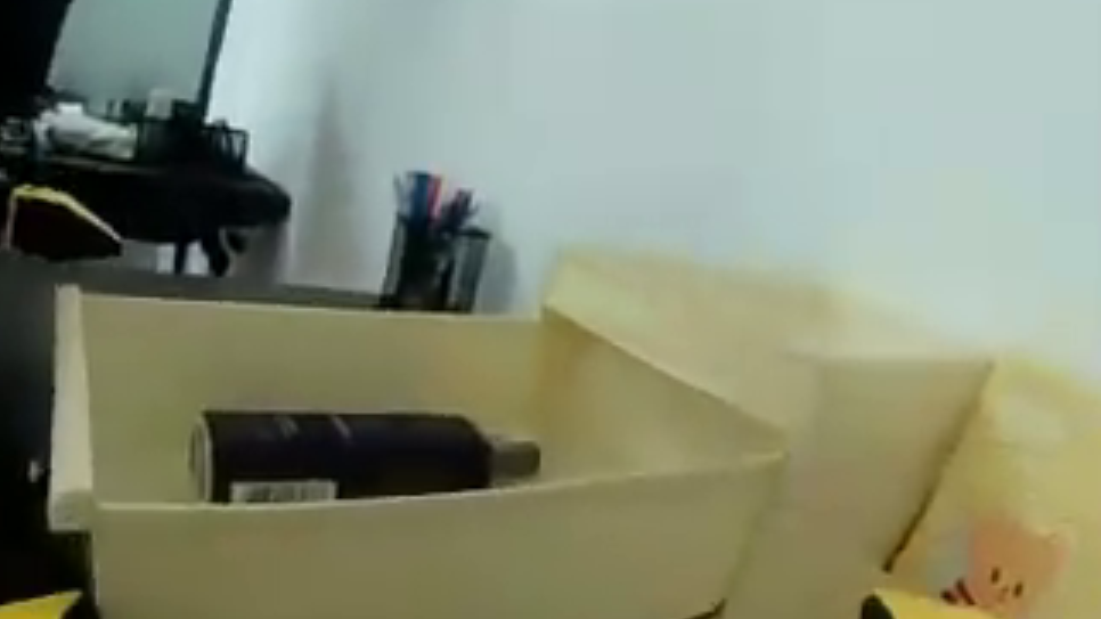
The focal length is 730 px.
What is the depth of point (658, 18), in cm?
55.1
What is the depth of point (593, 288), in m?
0.27
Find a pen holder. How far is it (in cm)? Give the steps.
Pixel: (439, 261)
Edge pixels: (390, 262), (480, 278)
Size in the image = sqrt((480 - 390)^2 + (278 - 262)^2) = 91 px
Actual size: about 8.6 cm
Distance = focal length * actual size / size in the image = 730 * 8.6 / 91 = 69.0 cm
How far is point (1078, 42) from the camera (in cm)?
26.6
